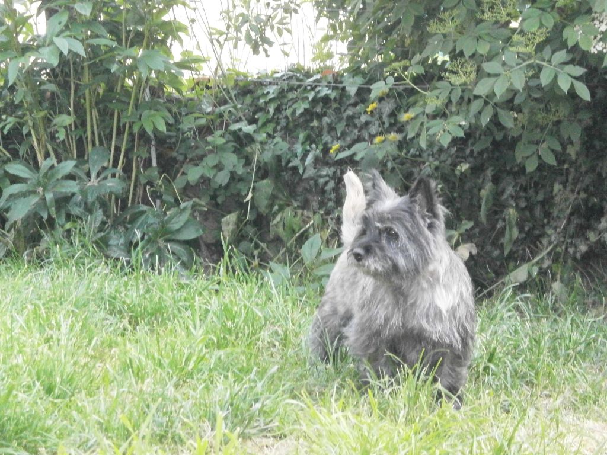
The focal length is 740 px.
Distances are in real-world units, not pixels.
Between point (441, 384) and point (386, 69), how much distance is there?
2468 mm

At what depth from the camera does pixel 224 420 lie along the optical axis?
283 centimetres

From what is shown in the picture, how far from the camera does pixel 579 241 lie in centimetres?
507

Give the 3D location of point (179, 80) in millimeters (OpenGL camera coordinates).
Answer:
(-974, 1161, -5805)

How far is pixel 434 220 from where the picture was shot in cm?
352

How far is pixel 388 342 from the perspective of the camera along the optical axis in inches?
137

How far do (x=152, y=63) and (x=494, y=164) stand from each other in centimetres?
255

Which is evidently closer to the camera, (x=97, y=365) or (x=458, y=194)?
(x=97, y=365)

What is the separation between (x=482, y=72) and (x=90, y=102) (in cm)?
313

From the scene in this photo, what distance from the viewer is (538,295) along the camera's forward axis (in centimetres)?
512

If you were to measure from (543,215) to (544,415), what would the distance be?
7.41ft

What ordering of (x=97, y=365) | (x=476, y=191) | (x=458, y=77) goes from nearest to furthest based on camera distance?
(x=97, y=365), (x=458, y=77), (x=476, y=191)

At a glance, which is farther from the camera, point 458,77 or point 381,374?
point 458,77

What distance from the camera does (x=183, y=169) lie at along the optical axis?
6.08m

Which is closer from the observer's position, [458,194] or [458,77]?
[458,77]

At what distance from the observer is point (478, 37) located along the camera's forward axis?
4223 mm

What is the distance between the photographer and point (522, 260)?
5.37 m

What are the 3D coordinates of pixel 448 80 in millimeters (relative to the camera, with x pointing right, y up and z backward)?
(964, 980, -4898)

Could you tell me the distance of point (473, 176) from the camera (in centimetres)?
538

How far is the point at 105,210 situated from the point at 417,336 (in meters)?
3.29

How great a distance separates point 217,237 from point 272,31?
174cm

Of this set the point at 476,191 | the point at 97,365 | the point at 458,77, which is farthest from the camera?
the point at 476,191

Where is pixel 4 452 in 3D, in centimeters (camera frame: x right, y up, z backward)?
(-99, -75, -245)
